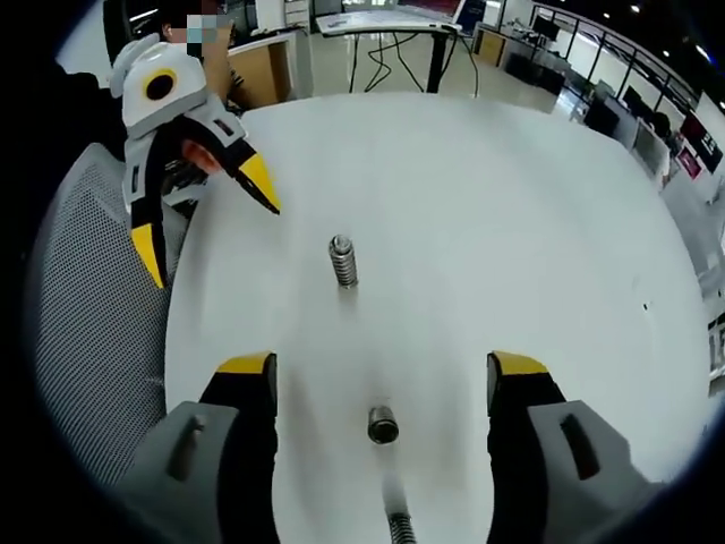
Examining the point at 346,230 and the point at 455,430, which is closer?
the point at 455,430

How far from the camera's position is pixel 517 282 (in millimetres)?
210

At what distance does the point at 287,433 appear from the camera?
13.4 centimetres

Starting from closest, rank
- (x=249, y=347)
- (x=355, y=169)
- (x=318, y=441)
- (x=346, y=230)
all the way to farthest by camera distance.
(x=318, y=441) < (x=249, y=347) < (x=346, y=230) < (x=355, y=169)

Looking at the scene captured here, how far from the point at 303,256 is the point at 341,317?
2.72 inches

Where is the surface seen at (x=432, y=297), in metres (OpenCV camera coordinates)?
(0.052, 0.030, 0.199)

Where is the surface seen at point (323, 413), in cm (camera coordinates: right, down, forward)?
(-3.4, 10.8, 14.6)

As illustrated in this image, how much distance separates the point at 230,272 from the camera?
0.666 ft

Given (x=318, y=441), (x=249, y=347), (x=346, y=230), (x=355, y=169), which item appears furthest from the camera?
(x=355, y=169)

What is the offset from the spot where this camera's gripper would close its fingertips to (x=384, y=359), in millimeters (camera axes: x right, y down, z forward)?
(6, 11, 44)

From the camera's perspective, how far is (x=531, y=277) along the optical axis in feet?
0.700

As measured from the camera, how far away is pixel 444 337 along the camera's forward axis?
18.0 centimetres

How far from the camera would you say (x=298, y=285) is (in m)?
0.200

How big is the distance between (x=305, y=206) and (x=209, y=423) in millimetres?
234

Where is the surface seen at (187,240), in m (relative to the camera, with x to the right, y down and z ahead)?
(-0.215, -0.025, 0.221)

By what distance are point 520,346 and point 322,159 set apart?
315 mm

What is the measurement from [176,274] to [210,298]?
0.065 m

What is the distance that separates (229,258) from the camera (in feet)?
0.692

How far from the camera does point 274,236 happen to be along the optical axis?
0.746 ft

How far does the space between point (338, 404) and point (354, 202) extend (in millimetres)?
197

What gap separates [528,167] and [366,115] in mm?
295

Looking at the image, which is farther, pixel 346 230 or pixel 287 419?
pixel 346 230

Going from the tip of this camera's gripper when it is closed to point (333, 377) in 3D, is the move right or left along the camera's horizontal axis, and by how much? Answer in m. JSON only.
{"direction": "left", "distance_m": 0.031}

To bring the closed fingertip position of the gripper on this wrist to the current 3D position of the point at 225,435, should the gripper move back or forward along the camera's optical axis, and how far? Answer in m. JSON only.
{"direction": "back", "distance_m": 0.088}

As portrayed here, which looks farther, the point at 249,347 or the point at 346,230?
the point at 346,230

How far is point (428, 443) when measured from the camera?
13.4 centimetres

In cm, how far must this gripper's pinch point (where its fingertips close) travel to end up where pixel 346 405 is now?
5.2
